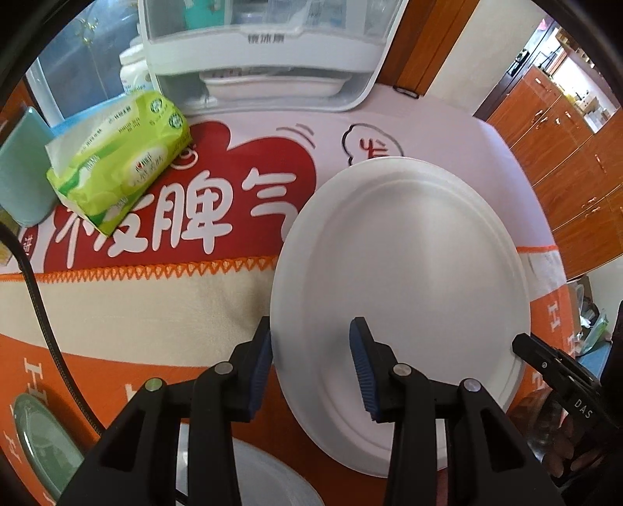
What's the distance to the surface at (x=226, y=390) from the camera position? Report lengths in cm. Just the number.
7.0
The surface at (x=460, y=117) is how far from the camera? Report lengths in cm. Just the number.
33.8
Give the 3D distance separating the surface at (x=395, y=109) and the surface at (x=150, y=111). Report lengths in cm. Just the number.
31.9
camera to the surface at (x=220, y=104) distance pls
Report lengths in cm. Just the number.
21.6
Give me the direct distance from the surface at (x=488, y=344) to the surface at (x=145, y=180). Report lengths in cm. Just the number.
32.2
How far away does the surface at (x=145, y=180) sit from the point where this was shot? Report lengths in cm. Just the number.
16.6
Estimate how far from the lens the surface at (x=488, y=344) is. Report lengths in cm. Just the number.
14.8
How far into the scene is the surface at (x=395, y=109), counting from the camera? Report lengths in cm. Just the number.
28.8
